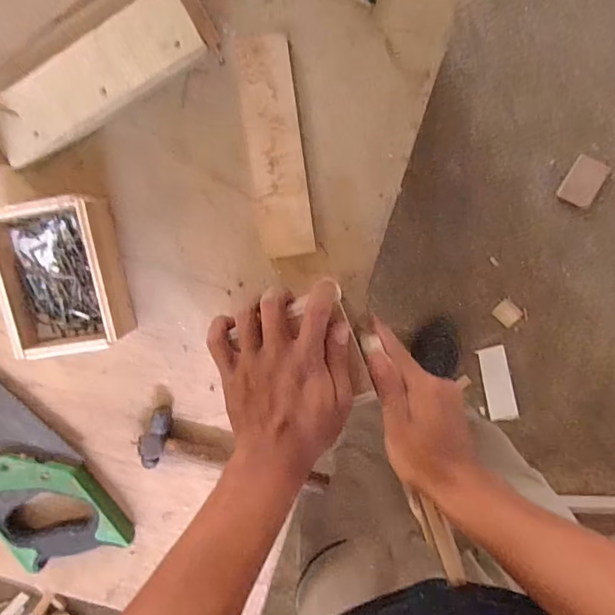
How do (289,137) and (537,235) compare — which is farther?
(537,235)

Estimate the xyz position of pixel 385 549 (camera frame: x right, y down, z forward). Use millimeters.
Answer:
(85, 266, 514)

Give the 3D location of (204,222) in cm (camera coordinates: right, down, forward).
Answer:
(-9.3, -7.7, 42.2)

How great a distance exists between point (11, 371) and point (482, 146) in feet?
3.463

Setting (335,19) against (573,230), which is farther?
(573,230)

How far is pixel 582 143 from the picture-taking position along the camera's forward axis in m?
1.085

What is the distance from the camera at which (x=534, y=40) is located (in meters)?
1.036

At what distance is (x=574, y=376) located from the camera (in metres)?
1.190

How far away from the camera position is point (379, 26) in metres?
0.380

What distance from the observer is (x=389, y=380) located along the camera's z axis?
0.390 metres

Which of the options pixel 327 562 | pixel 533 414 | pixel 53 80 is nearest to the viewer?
pixel 53 80

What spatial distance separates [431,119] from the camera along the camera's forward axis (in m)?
1.088

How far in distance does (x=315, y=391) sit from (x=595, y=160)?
106.5 cm

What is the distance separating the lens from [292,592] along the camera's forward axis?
1.862 feet

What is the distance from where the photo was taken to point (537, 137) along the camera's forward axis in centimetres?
109.0

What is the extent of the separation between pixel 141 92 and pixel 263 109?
0.325ft

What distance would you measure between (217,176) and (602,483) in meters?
1.285

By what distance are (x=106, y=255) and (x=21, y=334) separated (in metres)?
0.100

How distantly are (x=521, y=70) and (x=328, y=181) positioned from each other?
900 mm

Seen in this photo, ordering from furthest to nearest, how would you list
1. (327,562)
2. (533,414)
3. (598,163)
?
1. (533,414)
2. (598,163)
3. (327,562)

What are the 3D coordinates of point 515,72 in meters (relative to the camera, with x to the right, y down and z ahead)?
(0.469, -0.529, 1.055)

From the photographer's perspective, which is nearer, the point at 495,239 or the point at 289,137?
the point at 289,137

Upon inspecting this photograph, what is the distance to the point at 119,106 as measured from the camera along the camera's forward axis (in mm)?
380
